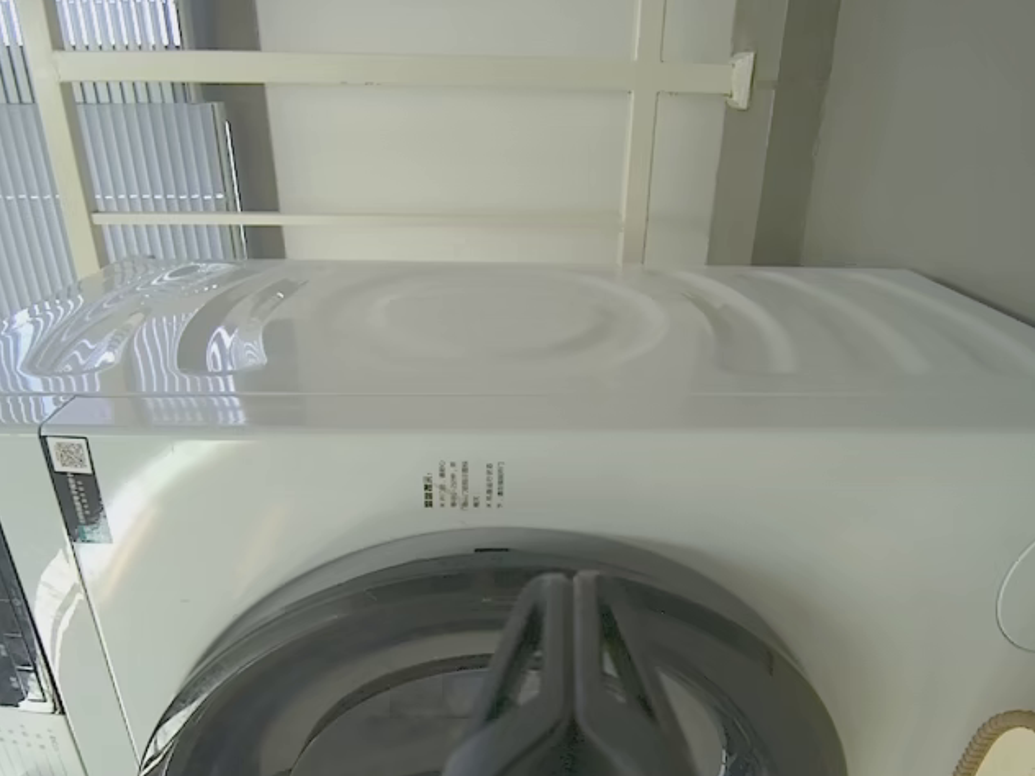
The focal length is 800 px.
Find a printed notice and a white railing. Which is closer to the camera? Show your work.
Printed notice: at (462, 488), depth ≈ 43.7 cm
White railing: at (637, 74), depth ≈ 105.1 cm
Compare the depths: 43.7 < 105.1
Closer to the camera: printed notice
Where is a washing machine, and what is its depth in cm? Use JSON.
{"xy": [230, 483], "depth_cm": 42.6}
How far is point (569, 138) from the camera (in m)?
1.112
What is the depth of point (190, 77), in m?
0.936
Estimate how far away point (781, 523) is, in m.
0.462
